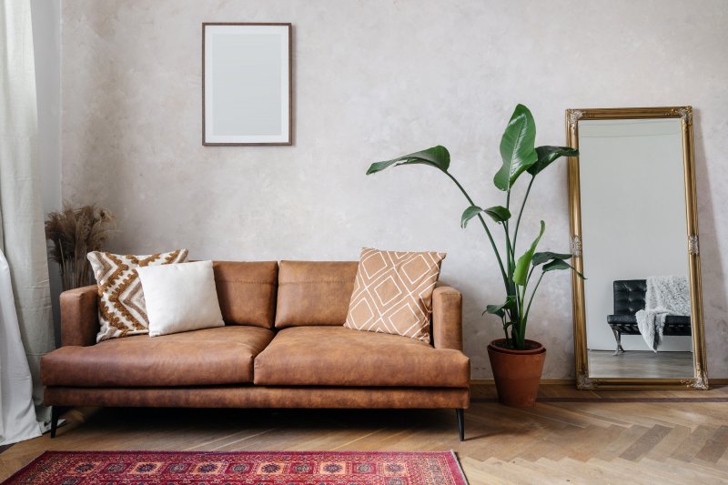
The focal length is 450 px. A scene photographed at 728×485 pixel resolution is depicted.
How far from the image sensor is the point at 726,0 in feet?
9.66

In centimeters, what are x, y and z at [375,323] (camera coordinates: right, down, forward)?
(6, 44, 239)

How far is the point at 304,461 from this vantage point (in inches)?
72.4

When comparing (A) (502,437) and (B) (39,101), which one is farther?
(B) (39,101)

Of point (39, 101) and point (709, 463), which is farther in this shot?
point (39, 101)

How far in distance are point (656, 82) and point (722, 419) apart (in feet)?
6.83

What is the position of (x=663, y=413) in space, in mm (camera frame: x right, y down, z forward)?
(1602, 914, 2381)

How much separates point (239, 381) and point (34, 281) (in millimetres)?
1267

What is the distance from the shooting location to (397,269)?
248 cm

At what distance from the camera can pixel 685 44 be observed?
2.96 meters

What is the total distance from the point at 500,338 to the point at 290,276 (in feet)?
4.75

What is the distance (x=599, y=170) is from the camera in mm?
2898

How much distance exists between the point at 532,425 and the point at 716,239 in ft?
6.11

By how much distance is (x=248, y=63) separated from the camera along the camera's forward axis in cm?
296

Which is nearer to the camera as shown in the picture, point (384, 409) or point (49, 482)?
point (49, 482)

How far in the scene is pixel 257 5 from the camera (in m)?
2.95

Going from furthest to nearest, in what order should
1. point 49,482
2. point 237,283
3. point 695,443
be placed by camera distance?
point 237,283 → point 695,443 → point 49,482

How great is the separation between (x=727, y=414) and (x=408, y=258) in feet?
6.15

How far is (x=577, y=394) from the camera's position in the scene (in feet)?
8.92

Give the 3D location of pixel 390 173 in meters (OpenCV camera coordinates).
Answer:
(0.18, -0.46, 2.97)

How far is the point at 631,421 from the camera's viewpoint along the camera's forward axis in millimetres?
2270

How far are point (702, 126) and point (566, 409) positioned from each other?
6.80 ft

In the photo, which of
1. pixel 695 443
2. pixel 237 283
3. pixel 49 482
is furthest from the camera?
pixel 237 283
